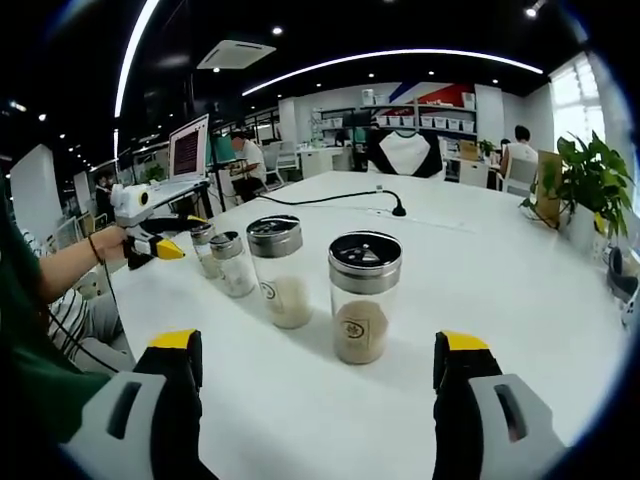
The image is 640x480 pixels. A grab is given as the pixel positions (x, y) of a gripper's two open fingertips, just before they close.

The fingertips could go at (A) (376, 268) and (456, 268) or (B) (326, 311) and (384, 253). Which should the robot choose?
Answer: B

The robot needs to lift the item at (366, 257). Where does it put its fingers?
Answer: [[317, 277], [411, 280]]

